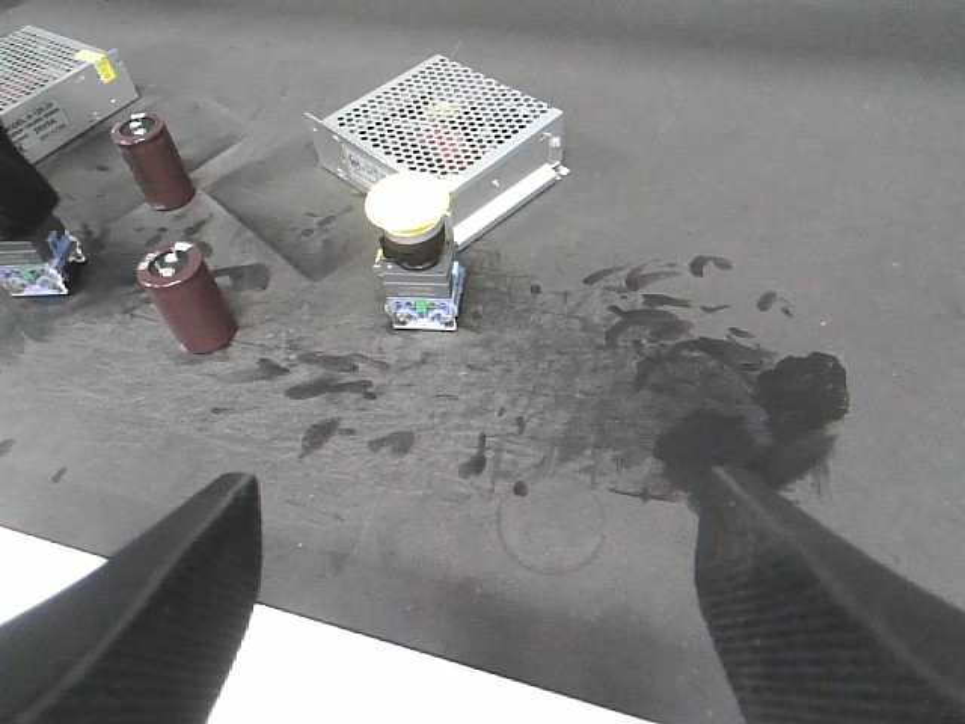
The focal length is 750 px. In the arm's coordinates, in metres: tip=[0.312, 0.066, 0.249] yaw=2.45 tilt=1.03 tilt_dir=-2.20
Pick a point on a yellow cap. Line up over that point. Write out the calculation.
Yellow cap: pixel (407, 202)
Going straight down, the gripper lands: below the image
Gap right in the image ≈ -0.042 m
Gap up in the image ≈ 0.201 m
Image right, in the arm's axes = (cos(yaw), sin(yaw)) = (cos(2.45), sin(2.45)) = (-0.770, 0.638)
Image up, in the arm's axes = (-sin(yaw), cos(yaw)) = (-0.638, -0.770)
Move = gap right · image right + gap up · image up = -0.042 · (-0.770, 0.638) + 0.201 · (-0.638, -0.770) = (-0.096, -0.182) m
New position = tip + move = (0.312, 0.066) + (-0.096, -0.182) = (0.216, -0.116) m
Length of the move = √((-0.096)² + (-0.182)²) = 0.206 m
Lined up already (within 0.02 m)? 0.206 ≥ 0.02, so no
